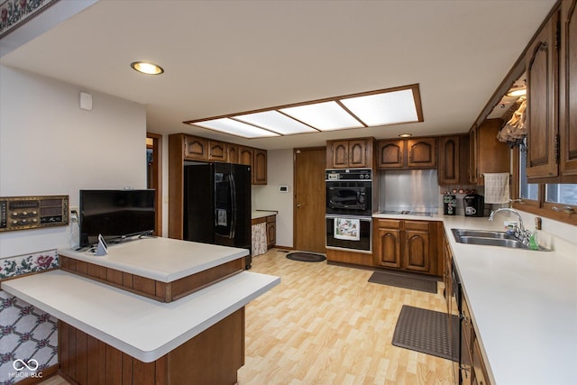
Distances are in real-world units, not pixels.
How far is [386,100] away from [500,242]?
164cm

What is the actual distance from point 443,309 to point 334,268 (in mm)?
1776

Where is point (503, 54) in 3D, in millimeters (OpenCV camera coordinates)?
(1231, -790, 1571)

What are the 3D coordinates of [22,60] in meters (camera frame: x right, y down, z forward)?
(-1.63, -0.81, 1.69)

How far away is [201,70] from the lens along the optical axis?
5.96 ft

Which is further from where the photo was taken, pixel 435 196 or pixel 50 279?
pixel 435 196

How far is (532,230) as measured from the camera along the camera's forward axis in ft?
7.98

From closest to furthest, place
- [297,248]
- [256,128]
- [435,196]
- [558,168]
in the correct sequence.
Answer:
[558,168], [256,128], [435,196], [297,248]

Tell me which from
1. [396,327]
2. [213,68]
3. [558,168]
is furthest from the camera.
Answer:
[396,327]

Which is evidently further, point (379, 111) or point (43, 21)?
point (379, 111)

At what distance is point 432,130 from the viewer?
3691 mm

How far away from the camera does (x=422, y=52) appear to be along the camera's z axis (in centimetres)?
156

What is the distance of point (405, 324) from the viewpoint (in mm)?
2707

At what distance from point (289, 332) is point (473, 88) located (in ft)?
8.48

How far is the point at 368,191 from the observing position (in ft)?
13.9

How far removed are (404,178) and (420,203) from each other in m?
0.48

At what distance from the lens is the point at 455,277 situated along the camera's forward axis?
6.11 ft

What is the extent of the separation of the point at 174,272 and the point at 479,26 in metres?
1.95

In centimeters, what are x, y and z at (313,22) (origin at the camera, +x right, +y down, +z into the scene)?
(11, -78, 126)

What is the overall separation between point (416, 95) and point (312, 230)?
358cm

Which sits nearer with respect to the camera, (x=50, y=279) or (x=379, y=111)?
(x=50, y=279)

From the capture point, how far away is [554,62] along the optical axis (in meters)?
1.14

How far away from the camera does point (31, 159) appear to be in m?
1.85
